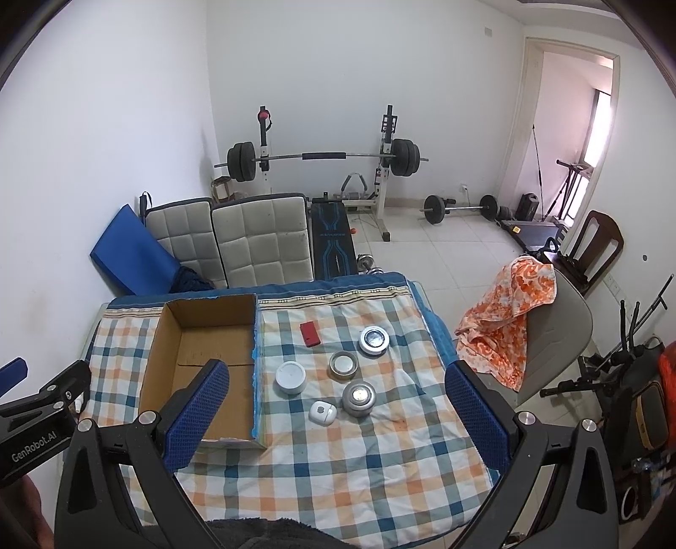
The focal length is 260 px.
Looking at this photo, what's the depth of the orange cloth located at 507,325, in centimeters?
89.5 cm.
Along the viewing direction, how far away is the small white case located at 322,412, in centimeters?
51.1 cm.
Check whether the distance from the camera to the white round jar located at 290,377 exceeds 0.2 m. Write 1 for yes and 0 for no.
1
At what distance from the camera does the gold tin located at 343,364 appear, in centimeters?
59.0 cm.
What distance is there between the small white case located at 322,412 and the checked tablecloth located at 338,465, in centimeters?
12.4 cm.
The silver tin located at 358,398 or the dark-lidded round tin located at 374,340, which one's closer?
The silver tin.
